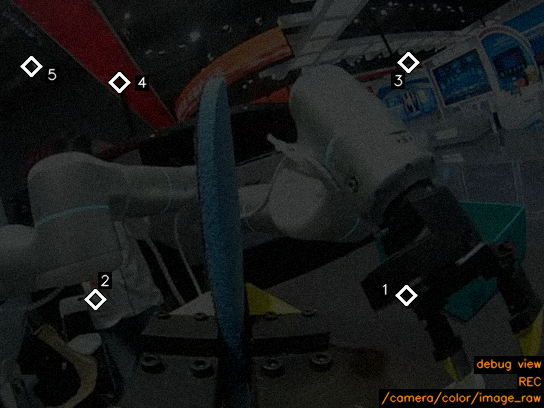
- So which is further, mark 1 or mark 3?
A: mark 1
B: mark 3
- B: mark 3
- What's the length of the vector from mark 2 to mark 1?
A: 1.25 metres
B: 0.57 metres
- A: 1.25 metres
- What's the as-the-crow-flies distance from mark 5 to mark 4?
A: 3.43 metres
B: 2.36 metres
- B: 2.36 metres
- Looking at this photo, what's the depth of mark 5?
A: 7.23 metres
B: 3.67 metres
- B: 3.67 metres
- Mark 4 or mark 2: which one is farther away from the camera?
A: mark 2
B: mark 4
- B: mark 4
